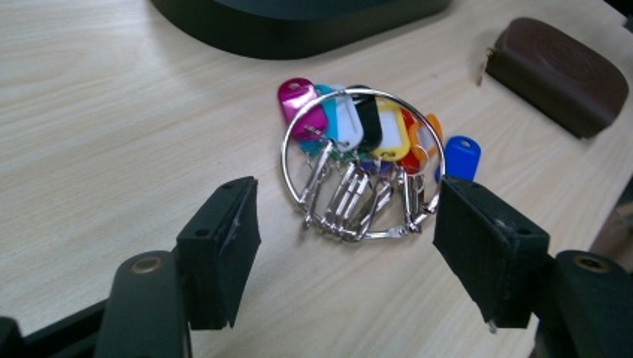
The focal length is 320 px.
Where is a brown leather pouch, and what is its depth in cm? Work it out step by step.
Pixel: (559, 72)
Edges: (501, 35), (617, 116)
Size in pixels = √((617 − 501)² + (116 − 35)²) = 141 px
Real size ≈ 10.2 cm
Depth = focal length × real size / size in pixels = 320 × 10.2 / 141 = 23.1 cm
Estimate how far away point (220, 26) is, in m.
0.178
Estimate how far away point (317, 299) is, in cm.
13.8
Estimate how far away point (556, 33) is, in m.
0.275
